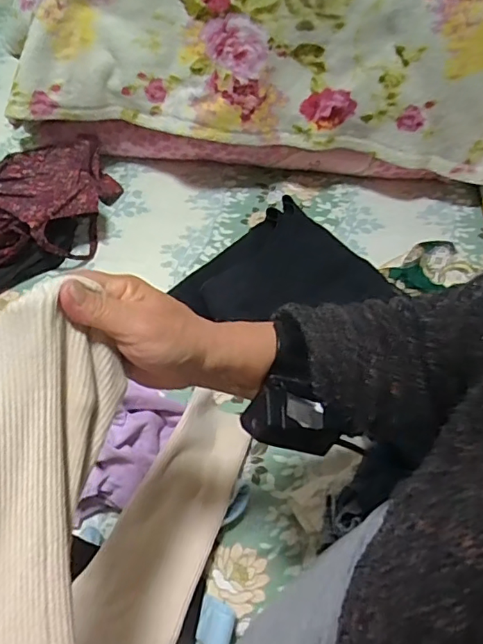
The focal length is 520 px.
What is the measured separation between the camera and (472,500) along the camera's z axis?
0.28 meters

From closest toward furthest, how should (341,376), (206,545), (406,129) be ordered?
(341,376), (206,545), (406,129)

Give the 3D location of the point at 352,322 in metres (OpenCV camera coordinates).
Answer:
(0.082, -0.001, 0.391)

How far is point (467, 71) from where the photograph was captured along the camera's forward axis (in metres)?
0.71

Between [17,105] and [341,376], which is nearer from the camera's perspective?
[341,376]

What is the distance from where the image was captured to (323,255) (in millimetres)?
755

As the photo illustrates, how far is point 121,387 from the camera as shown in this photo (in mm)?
341

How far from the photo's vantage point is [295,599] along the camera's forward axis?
20.18 inches

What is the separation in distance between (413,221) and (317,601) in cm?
58.4

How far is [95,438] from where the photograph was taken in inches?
12.98

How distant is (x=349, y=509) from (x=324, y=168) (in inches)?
21.23

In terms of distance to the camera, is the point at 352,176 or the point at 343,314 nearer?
the point at 343,314

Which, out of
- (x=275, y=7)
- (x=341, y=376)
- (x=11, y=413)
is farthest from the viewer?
(x=275, y=7)

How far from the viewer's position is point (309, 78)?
736mm

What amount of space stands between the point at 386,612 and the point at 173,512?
29.4cm

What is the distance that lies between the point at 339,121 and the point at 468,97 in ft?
0.60

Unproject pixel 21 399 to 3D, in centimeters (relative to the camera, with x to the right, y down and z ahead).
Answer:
(-12.5, 4.3, 29.8)

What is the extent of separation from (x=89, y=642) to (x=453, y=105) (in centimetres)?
77.7

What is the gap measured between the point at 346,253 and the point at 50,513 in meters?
0.57

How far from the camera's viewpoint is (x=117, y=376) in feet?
1.11

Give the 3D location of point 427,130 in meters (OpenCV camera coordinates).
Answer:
(0.280, -0.288, 0.764)

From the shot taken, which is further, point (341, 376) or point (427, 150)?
point (427, 150)

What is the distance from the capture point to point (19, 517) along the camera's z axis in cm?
29.1
